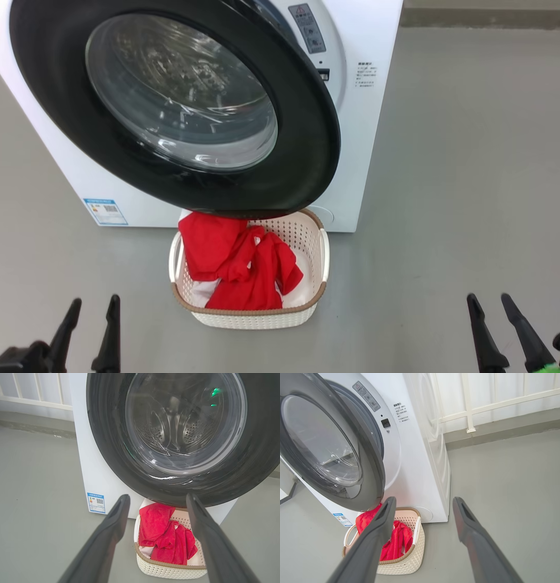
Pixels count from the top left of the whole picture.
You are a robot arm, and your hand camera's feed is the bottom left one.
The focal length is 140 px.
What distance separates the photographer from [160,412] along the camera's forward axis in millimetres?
413

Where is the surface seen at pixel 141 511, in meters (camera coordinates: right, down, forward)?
(0.007, 0.120, 0.521)

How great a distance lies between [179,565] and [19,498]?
801mm

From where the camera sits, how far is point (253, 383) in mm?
273

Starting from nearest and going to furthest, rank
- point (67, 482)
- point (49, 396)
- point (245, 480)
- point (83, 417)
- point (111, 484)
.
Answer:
point (245, 480) < point (83, 417) < point (111, 484) < point (67, 482) < point (49, 396)

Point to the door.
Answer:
[262,446]

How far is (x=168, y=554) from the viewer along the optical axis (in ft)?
1.583

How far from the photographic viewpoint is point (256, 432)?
31.2cm

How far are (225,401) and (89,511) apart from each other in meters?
0.691

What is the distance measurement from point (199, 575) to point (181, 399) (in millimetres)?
527

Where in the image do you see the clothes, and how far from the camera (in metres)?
[163, 536], 0.508 metres

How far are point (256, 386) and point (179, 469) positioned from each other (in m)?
0.286

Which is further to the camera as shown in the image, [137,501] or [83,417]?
[137,501]

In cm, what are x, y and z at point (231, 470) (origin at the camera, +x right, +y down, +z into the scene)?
(26.3, -2.2, 38.0)

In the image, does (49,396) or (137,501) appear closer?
(137,501)

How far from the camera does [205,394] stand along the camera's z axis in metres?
0.351

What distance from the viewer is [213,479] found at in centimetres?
41.1

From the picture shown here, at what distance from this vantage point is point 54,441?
4.112 ft

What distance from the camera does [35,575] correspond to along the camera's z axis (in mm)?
490
